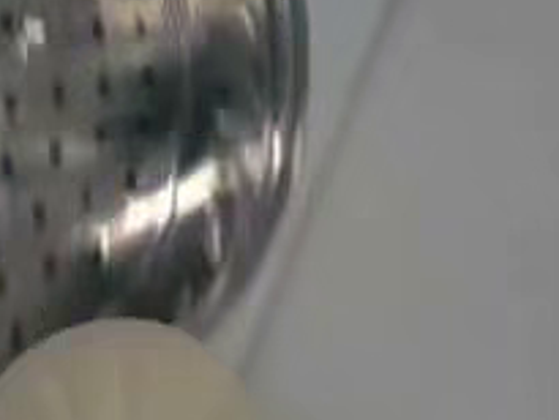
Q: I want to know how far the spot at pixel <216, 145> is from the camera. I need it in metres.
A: 0.388
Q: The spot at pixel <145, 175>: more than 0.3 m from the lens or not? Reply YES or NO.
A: YES
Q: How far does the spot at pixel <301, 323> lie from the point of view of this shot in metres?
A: 0.653
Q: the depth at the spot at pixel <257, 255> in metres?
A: 0.350
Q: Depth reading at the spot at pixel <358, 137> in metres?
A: 0.721
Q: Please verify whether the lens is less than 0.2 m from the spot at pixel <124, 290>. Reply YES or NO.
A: NO
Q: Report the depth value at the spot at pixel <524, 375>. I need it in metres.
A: 0.517
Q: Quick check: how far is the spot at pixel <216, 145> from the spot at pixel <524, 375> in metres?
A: 0.234
